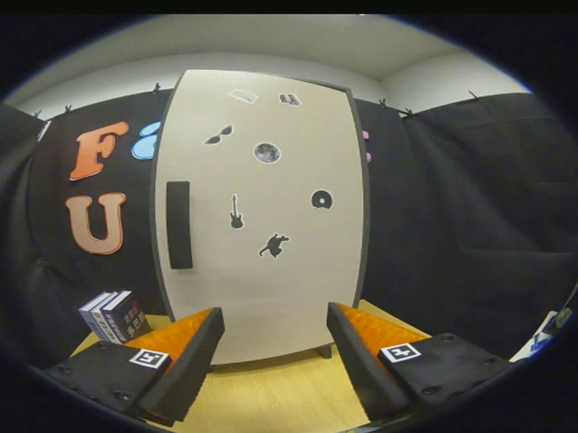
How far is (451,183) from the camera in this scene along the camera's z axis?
89.0 cm

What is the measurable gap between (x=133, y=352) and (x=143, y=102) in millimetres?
1023

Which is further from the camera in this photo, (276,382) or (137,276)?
(137,276)

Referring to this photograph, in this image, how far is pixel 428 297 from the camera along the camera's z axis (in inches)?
36.31

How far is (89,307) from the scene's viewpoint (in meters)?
0.36

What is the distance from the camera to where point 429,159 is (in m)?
1.00

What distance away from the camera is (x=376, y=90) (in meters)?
1.83

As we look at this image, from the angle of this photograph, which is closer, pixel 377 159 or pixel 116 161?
pixel 116 161

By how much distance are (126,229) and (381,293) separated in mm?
1221

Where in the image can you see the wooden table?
(274,396)

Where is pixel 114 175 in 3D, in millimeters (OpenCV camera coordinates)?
(-661, -199, 664)

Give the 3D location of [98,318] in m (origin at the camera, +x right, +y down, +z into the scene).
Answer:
(-0.483, 0.288, 0.356)

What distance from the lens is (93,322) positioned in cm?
35.3

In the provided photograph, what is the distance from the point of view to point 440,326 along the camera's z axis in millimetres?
825

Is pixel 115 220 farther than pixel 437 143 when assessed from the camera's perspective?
No

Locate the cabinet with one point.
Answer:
[259, 218]

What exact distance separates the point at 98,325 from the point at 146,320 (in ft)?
0.58

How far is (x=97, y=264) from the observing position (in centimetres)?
65.2

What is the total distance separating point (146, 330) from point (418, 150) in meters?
1.53
